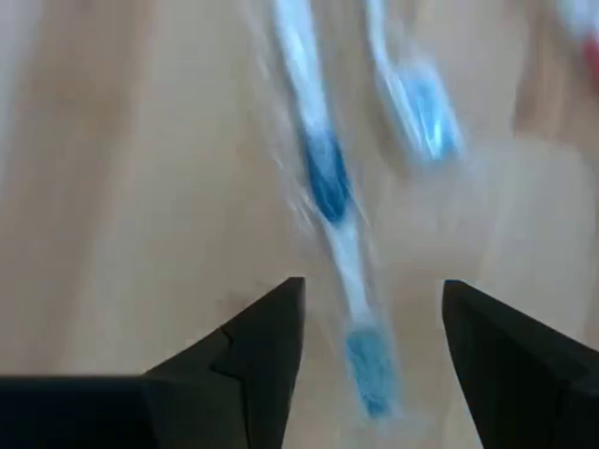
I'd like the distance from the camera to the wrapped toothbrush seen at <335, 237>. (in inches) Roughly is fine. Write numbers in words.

Six inches.

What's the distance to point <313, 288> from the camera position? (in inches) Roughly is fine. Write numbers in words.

Six inches.

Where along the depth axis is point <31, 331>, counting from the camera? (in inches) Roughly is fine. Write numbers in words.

Six inches.

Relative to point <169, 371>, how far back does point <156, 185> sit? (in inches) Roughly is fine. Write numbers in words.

Three inches.

